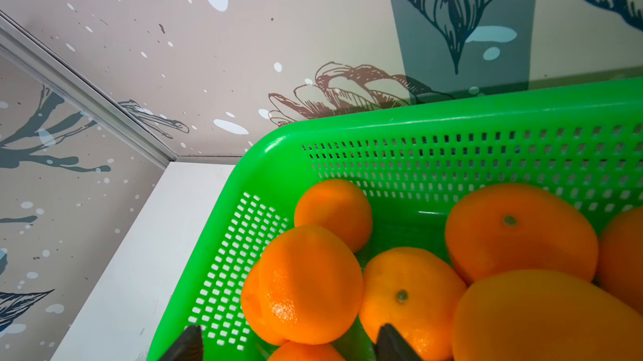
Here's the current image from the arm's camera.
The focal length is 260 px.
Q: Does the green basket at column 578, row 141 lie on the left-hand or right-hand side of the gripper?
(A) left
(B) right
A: (B)
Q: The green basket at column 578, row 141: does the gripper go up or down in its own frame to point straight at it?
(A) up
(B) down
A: (A)
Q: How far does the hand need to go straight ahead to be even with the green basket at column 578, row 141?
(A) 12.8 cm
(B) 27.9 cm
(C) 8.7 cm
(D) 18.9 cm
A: (C)
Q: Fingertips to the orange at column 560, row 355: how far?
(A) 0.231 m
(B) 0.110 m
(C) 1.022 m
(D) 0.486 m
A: (B)
